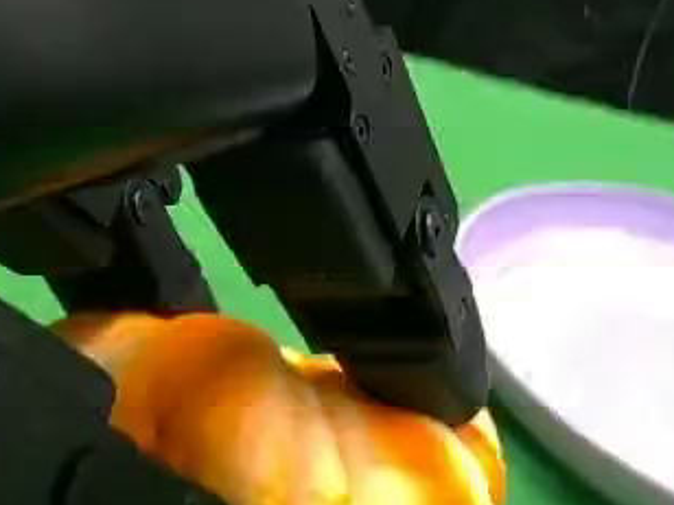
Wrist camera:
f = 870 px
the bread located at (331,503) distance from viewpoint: 5.1in
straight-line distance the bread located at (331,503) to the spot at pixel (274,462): 0.4in
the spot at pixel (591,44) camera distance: 36.9in
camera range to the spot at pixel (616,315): 11.5in
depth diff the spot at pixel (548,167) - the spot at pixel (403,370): 10.8in
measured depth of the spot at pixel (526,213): 12.2in
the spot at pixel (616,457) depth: 7.5in
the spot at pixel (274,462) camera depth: 5.1in
